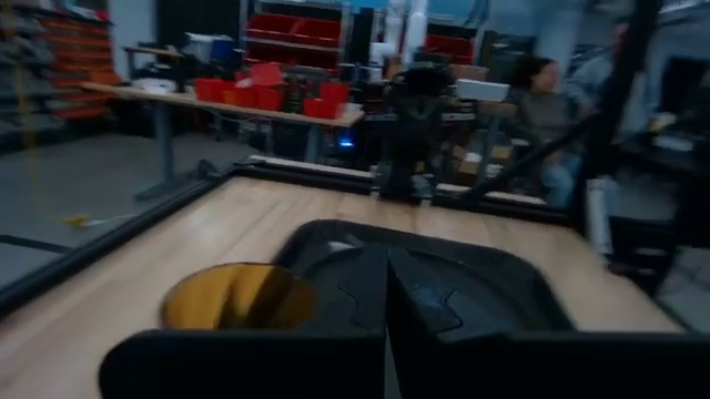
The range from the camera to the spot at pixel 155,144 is 4.22 metres.
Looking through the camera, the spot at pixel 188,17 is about 4.67 metres away.
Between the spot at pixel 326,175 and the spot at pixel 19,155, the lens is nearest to the spot at pixel 326,175.
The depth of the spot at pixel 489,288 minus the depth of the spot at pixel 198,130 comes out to -4.13 metres.
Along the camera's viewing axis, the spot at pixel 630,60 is 0.64 metres out.
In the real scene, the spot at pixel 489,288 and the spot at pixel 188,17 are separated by 5.49 metres, point to point.
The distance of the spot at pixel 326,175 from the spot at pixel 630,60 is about 0.63 metres.
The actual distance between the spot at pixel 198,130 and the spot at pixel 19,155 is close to 1.74 metres.
